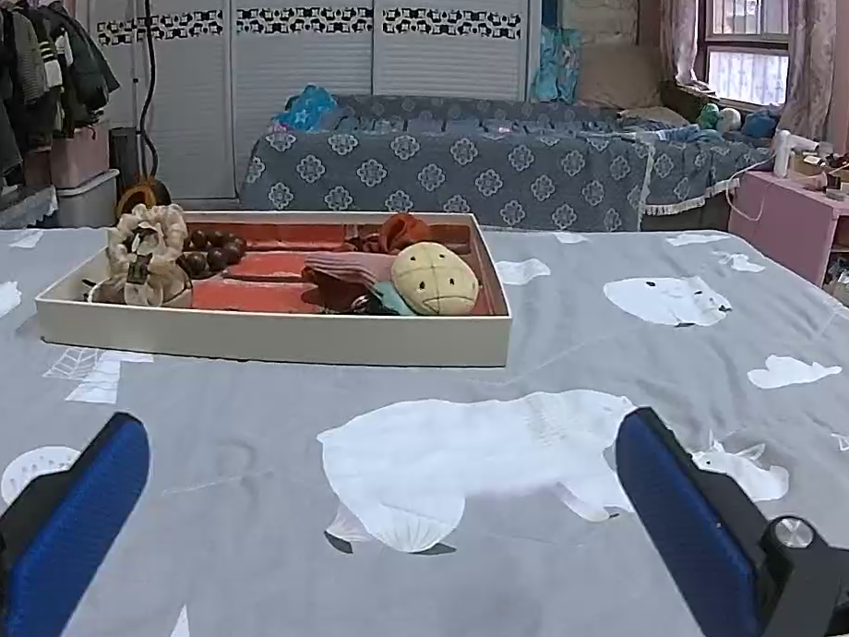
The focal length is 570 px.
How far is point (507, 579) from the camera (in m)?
0.19
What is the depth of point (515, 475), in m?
0.25
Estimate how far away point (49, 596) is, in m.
0.06
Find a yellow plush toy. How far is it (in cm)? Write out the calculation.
Location: (436, 283)
Opposite edges: (391, 278), (476, 278)
Apparent size = 476 - 391 = 85 px
Physical size: about 5.8 cm
Distance = focal length * physical size / apparent size = 570 * 5.8 / 85 = 38.9 cm
